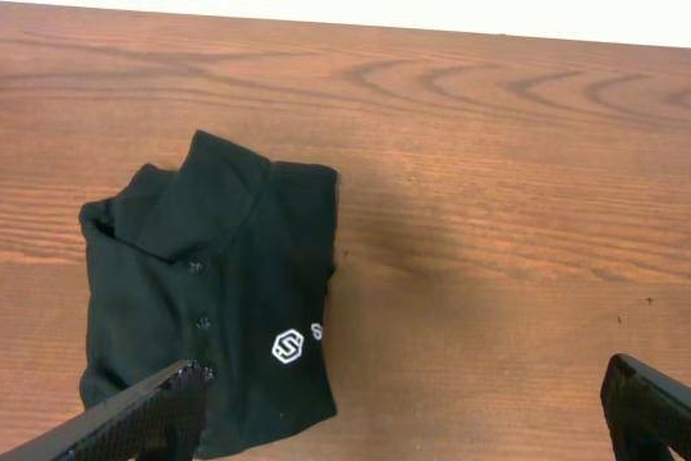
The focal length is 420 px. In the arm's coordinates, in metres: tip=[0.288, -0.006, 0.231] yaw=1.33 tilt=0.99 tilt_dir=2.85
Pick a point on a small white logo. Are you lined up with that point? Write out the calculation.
Small white logo: pixel (288, 341)
Where the gripper would land if lowered vertically: (364, 445)
Gap right in the image: about -0.059 m
Gap up in the image: about 0.064 m
Image right, in the arm's axes = (cos(yaw), sin(yaw)) = (cos(1.33), sin(1.33)) = (0.238, 0.971)
Image up, in the arm's axes = (-sin(yaw), cos(yaw)) = (-0.971, 0.238)
Move = gap right * image right + gap up * image up = -0.059 * (0.238, 0.971) + 0.064 * (-0.971, 0.238) = (-0.076, -0.042) m
New position = tip + move = (0.288, -0.006) + (-0.076, -0.042) = (0.212, -0.048) m
Length of the move = sqrt((-0.076)^2 + (-0.042)^2) = 0.087 m
Lined up (within 0.02 m)? 0.087 >= 0.02, so no
